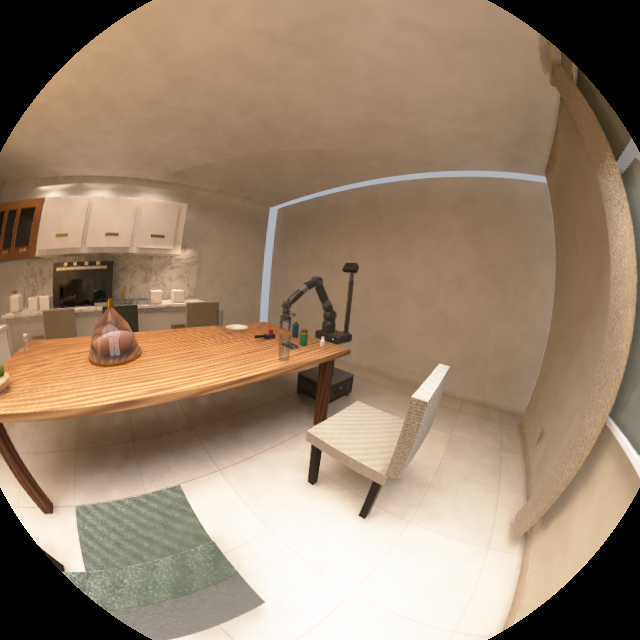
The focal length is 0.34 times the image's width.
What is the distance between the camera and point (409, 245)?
2.93 m

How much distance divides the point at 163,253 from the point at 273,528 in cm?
374.9

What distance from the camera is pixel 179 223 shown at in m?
2.85

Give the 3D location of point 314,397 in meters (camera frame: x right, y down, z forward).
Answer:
(-0.062, 0.867, 2.332)

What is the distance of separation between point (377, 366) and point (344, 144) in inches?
130.63

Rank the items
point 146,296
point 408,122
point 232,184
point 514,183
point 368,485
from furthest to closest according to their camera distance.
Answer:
1. point 232,184
2. point 146,296
3. point 514,183
4. point 408,122
5. point 368,485

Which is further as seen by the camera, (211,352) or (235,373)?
(211,352)

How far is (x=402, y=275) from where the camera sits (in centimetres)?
306.0

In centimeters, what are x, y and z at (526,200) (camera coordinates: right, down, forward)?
(273.8, -158.4, 162.8)

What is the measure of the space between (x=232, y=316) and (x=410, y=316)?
362.4cm

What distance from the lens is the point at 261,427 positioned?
180.8 cm

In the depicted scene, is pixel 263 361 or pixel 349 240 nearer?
pixel 263 361

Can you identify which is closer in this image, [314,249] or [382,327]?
[382,327]

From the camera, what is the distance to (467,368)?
2.46m

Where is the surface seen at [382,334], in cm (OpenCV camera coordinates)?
(99.1, 23.0, 335.4)

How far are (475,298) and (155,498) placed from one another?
3.44 meters

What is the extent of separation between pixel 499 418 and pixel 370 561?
7.798 feet

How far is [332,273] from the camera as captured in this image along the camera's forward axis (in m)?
3.95

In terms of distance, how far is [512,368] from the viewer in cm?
201.0

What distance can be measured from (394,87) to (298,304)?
4.12 meters

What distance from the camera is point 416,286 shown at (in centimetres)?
292.6

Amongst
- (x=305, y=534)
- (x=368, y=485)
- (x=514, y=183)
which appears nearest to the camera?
(x=305, y=534)

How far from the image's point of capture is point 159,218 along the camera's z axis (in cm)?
253.0
